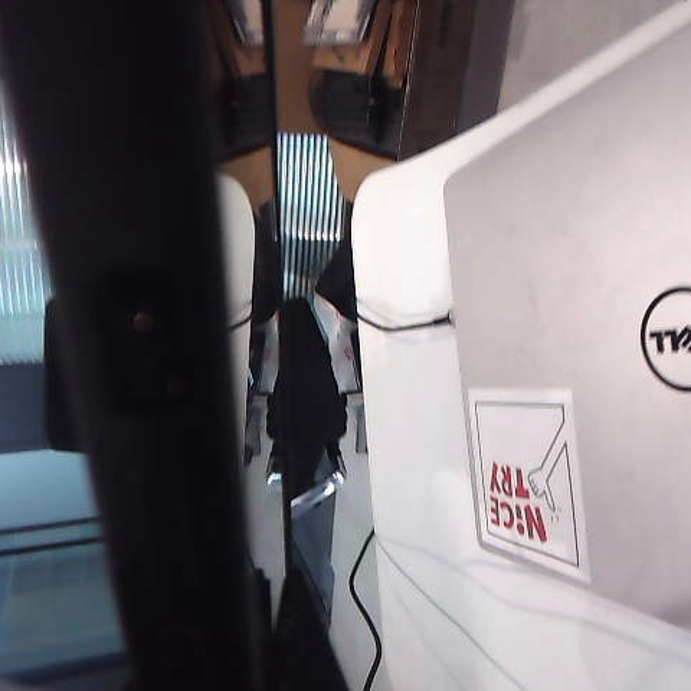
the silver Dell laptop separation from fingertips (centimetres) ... 24.2
